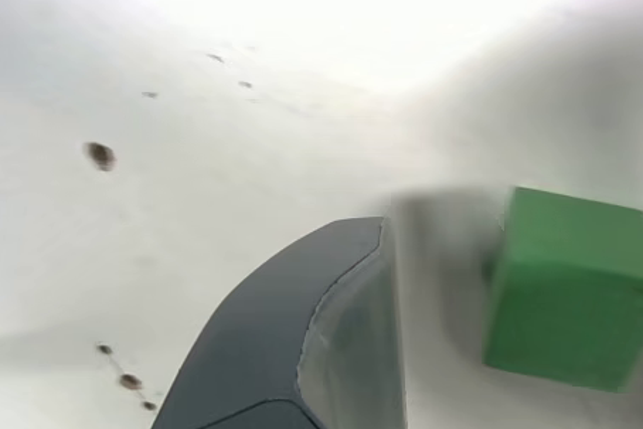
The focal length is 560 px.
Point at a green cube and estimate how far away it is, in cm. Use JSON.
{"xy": [581, 281], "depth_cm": 13.7}
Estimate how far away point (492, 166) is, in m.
0.167
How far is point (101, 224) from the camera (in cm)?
21.0
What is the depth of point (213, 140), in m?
0.180
